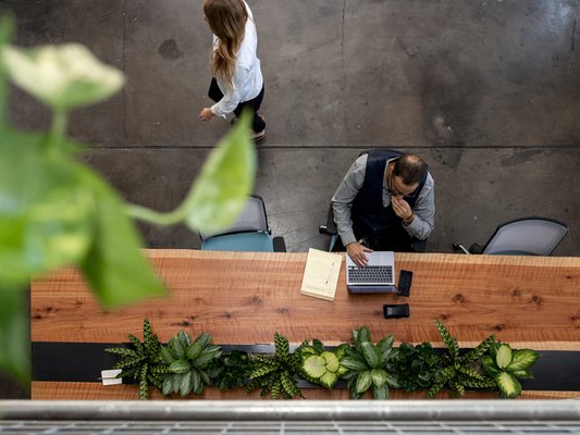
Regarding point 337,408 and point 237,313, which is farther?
point 237,313

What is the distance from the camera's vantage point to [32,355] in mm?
2958

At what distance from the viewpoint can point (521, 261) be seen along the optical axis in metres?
3.01

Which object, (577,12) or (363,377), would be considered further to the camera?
(577,12)

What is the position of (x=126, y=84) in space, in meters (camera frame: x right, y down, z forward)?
(-1.25, -1.02, 4.10)

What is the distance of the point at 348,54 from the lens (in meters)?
4.10

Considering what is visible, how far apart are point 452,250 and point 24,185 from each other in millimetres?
3874

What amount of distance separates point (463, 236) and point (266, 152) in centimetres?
162

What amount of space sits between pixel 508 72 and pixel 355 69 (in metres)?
1.18

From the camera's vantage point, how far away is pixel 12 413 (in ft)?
3.94

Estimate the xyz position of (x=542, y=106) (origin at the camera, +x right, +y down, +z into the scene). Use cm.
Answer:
(193, -85, 407)

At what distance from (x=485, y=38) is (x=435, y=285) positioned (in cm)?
219

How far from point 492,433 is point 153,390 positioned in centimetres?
210

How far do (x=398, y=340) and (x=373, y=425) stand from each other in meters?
1.76

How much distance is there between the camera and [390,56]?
161 inches

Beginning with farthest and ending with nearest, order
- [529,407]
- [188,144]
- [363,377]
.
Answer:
[188,144], [363,377], [529,407]

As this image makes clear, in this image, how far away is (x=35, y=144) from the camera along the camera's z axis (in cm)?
42

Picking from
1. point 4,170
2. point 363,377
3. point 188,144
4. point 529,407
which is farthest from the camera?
point 188,144

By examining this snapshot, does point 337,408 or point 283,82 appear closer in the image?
point 337,408

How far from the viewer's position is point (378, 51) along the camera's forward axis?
13.5 feet

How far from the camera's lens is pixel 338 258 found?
3.06 metres

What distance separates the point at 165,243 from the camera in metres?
3.99

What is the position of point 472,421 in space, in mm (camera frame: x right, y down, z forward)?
(439, 489, 1277)
